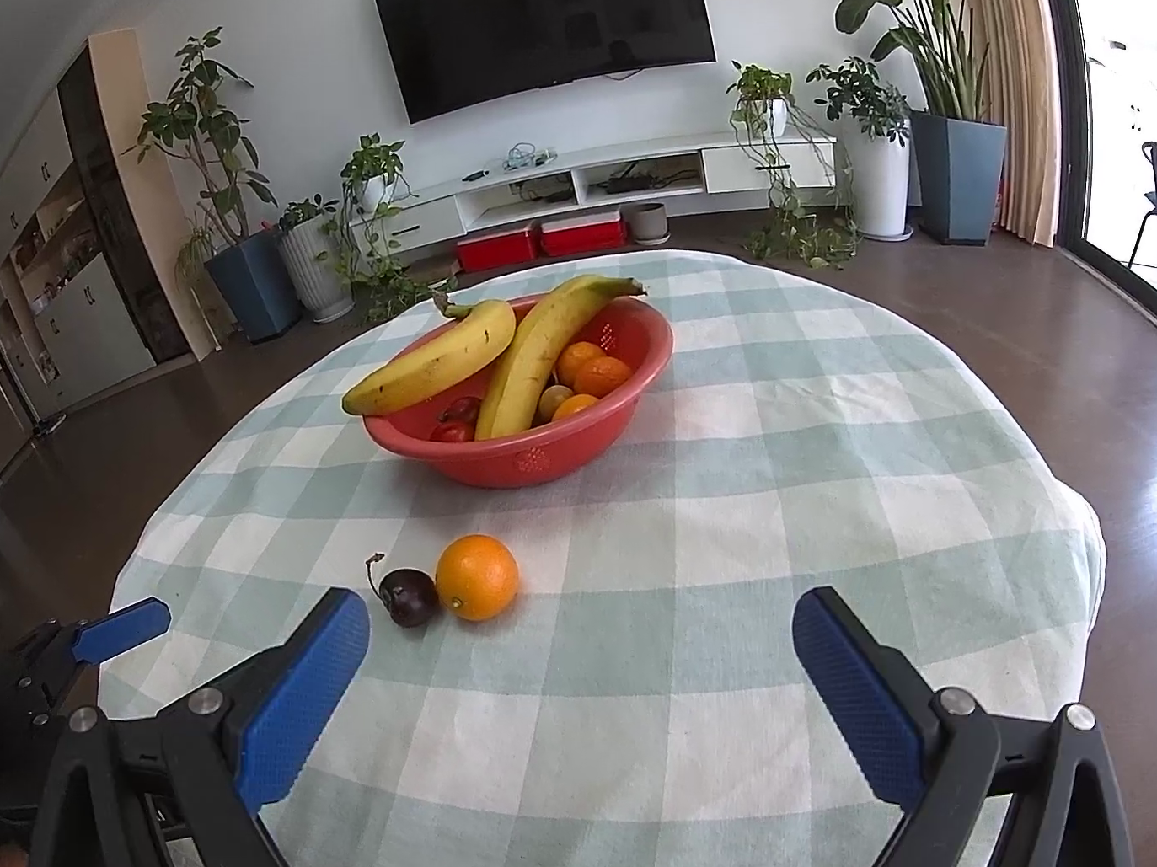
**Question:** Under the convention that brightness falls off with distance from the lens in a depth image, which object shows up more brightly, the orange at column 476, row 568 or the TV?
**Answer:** the orange

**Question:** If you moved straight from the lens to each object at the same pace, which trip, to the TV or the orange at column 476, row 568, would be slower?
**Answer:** the TV

